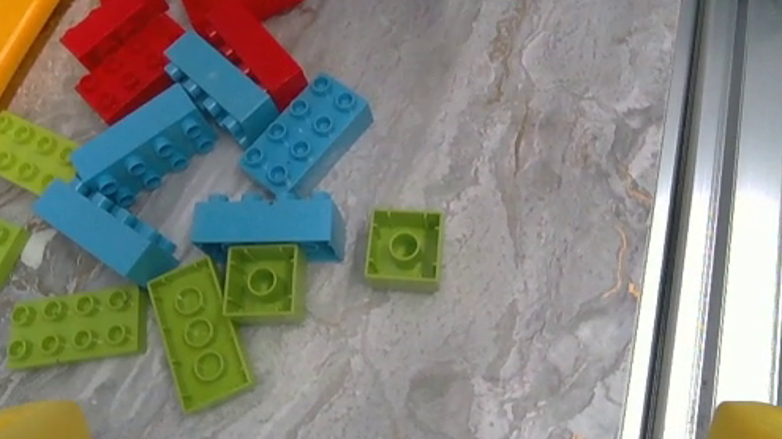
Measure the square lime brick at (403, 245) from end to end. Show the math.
True size ≈ 3.3 cm
Opposite edges: (401, 286), (406, 210)
Apparent size = √((406 - 401)² + (286 - 210)²) = 76 px
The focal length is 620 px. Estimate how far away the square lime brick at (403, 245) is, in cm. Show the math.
Distance = focal length · true size / apparent size = 620 · 3.3 / 76 = 26.9 cm
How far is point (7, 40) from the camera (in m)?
0.324
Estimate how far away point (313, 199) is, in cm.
27.1
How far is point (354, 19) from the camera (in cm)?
34.3
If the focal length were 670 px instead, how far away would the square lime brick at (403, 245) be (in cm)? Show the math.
Distance = focal length · true size / apparent size = 670 · 3.3 / 76 = 29.1 cm
